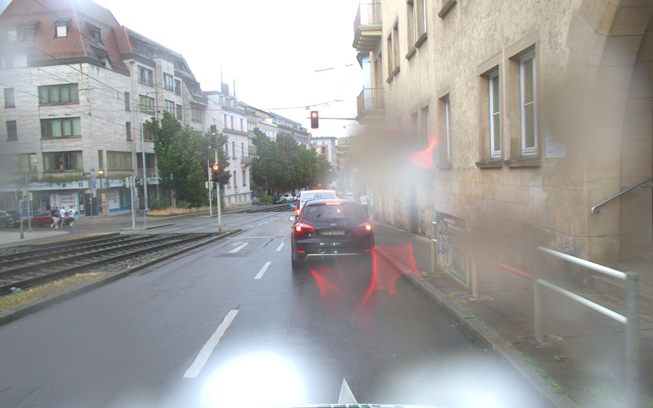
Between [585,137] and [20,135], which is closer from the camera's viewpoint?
[585,137]

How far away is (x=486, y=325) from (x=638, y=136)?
11.7 feet

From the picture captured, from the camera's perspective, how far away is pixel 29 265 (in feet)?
46.1

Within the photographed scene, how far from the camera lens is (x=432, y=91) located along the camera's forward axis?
16.3 m

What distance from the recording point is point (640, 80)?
7.27m

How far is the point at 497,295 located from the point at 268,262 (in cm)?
698

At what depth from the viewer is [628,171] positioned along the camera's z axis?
7.51 m

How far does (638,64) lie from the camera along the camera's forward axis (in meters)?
7.11

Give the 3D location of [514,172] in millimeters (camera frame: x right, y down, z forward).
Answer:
(3307, -480, 9959)

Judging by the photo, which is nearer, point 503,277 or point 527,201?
point 503,277

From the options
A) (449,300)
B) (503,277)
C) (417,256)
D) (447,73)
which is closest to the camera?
(449,300)

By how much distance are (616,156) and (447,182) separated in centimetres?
752

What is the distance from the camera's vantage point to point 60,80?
54.2 metres

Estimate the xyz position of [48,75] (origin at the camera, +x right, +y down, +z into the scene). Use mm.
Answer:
(-27943, -11742, 54140)

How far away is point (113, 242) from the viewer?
2351 centimetres

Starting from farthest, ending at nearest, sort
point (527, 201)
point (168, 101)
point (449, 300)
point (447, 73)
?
point (168, 101) > point (447, 73) > point (527, 201) > point (449, 300)

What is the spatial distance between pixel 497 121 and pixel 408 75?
9.07m

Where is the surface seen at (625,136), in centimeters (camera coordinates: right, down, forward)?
(395, -82, 738)

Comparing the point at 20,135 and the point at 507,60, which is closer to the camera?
the point at 507,60

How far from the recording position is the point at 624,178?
24.6 feet

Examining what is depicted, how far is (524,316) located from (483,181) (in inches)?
235

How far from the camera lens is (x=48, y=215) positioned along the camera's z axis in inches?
1941

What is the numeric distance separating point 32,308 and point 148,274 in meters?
3.73
